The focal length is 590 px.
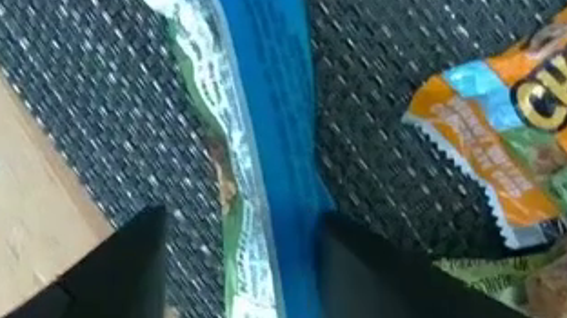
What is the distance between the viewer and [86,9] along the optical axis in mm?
148

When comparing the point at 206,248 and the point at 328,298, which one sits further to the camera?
the point at 206,248

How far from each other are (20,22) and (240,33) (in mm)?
67

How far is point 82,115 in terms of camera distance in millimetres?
150

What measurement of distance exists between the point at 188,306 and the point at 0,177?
62 millimetres

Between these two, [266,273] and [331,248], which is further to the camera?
[266,273]

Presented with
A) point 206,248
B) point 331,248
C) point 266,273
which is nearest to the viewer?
point 331,248

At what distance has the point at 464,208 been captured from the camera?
0.15 metres

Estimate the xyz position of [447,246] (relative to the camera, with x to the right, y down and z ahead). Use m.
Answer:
(0.039, 0.021, 0.149)

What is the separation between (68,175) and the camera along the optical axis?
0.15m

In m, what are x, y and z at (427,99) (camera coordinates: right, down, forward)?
(0.032, -0.014, 0.139)

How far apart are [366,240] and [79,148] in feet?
0.29

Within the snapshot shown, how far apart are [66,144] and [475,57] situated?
10.5 cm

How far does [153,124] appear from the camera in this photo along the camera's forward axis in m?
0.15

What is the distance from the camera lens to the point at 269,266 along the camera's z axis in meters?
0.12

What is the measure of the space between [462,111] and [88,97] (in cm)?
9.1

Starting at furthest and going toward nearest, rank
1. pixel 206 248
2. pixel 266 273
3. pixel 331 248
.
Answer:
pixel 206 248 > pixel 266 273 > pixel 331 248

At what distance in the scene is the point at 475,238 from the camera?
0.15 meters

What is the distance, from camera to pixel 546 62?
13.0 cm

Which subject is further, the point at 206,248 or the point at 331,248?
the point at 206,248

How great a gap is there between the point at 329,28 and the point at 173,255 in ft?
0.23

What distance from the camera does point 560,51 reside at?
5.10 inches

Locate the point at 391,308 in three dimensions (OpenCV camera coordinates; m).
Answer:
(0.013, 0.018, 0.076)
